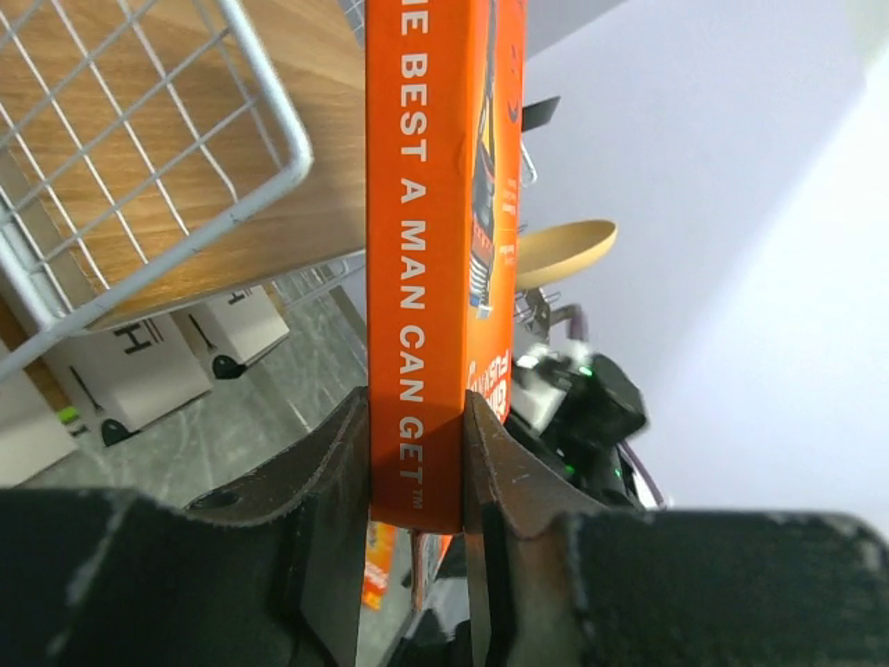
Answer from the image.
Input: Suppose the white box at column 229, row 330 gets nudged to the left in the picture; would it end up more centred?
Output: no
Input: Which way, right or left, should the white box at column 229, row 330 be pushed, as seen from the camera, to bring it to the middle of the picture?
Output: right
